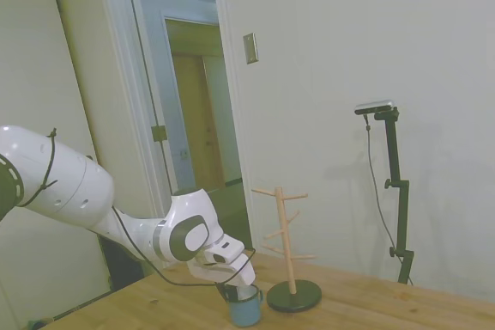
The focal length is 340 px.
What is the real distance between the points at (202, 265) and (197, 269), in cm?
2.7
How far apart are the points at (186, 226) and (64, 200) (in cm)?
24.3
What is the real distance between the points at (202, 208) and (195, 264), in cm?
20.0
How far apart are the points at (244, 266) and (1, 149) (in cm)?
50.1
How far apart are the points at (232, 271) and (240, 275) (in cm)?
3.2
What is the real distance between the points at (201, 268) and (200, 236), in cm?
18.1
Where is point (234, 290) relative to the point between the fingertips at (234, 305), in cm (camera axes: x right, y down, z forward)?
0.3, -4.8, -2.7
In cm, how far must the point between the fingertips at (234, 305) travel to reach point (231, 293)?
5.6
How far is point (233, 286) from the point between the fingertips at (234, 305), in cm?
6.7
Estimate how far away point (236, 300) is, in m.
0.886
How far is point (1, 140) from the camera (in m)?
0.430
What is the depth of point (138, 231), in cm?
72.0
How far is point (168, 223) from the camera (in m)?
0.692
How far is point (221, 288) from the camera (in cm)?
86.9
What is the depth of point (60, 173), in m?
0.471
